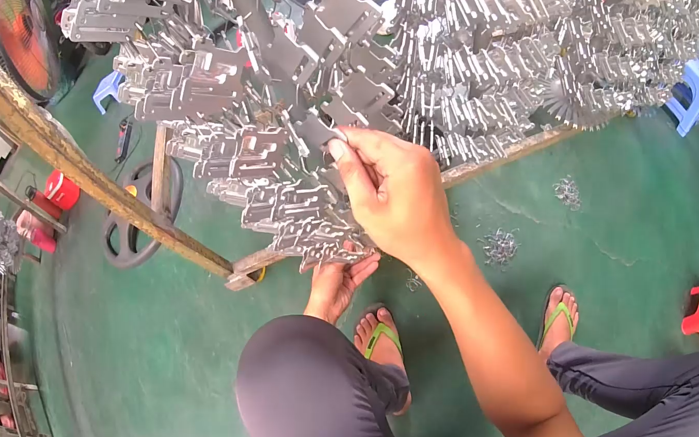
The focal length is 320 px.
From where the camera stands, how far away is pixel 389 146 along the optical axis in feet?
0.78

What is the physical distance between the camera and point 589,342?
1.945ft

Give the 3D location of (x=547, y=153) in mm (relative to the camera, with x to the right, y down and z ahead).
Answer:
(626, -207, 853)

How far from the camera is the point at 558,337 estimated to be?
0.56 m

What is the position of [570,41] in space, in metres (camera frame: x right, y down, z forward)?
(0.393, -0.327, 0.407)

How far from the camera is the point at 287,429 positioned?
0.21 meters

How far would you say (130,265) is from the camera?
97.4 cm

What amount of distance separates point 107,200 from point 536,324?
0.92 meters

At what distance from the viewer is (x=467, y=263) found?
0.27 metres

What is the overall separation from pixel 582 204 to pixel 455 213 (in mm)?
414

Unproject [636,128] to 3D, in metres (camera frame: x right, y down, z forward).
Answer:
(1.142, -0.368, 0.846)

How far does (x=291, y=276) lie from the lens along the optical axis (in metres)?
0.84

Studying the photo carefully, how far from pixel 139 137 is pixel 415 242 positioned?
1701 mm

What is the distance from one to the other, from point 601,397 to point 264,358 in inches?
20.92

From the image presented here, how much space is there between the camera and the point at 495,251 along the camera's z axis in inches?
30.18

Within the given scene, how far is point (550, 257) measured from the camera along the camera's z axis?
73.0 cm

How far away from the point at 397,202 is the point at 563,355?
0.56m

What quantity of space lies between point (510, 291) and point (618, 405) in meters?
0.44
